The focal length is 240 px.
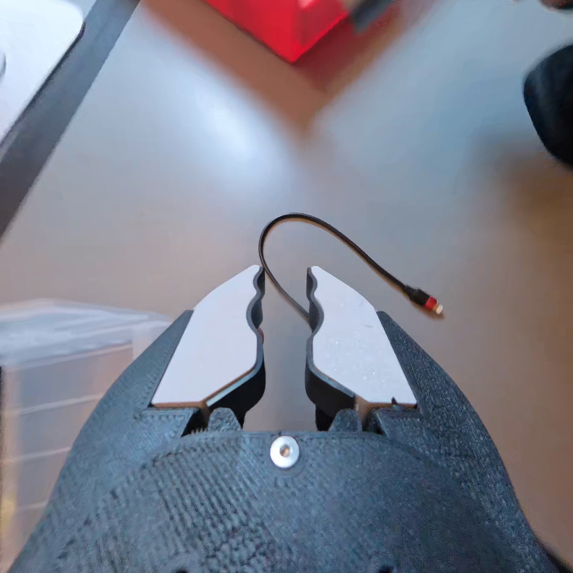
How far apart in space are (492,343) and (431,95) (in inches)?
9.19

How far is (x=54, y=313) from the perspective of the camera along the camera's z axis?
210 mm

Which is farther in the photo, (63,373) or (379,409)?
(63,373)

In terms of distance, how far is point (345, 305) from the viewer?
0.319 feet

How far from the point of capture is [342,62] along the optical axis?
242mm

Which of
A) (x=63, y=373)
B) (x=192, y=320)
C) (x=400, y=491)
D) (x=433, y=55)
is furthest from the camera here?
(x=433, y=55)

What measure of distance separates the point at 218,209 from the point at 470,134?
243 millimetres

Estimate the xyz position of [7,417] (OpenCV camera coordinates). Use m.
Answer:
(-0.225, 0.106, 0.196)

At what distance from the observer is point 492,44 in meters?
0.239

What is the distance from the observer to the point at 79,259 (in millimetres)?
218

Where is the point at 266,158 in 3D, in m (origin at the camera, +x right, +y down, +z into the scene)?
(-0.018, -0.121, 0.228)

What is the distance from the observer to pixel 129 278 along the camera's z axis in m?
0.213

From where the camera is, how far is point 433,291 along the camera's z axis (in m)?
0.200

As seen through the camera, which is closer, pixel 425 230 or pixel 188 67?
pixel 425 230

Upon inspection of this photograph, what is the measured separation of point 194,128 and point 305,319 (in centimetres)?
21.3

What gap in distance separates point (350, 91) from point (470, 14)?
0.152 meters

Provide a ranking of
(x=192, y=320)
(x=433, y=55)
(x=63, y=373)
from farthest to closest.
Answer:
(x=433, y=55) → (x=63, y=373) → (x=192, y=320)

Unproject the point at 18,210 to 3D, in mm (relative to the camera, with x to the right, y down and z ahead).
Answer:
(-251, -72, 228)

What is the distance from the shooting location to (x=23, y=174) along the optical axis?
23.4cm

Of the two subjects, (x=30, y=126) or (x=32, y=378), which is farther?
(x=30, y=126)

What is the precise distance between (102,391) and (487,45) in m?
0.477

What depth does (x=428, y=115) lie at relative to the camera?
0.228 meters

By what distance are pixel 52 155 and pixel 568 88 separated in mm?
473
